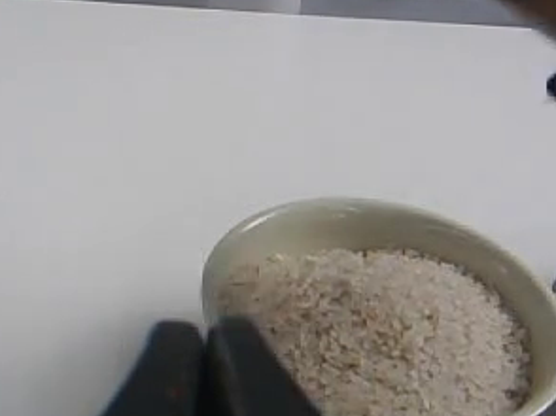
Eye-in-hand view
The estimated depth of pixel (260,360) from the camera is eleven centimetres.
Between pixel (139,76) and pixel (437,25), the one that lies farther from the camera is pixel (437,25).
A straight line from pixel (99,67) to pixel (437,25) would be twenty-five centimetres long.
